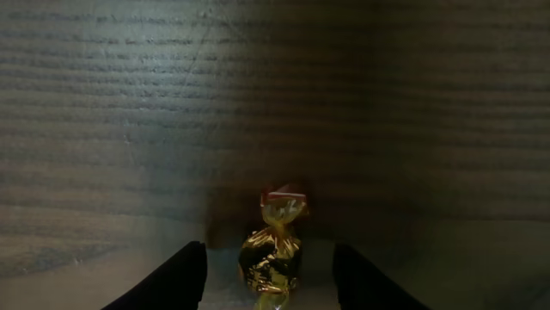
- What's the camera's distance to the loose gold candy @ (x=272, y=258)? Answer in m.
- 0.092 m.
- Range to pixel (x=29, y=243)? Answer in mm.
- 99 mm.
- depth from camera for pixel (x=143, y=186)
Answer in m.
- 0.093 m.
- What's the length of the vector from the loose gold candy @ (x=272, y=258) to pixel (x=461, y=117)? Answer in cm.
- 7.5 cm.
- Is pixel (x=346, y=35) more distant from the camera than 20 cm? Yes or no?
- No.
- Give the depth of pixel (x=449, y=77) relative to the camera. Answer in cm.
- 8.4 cm.
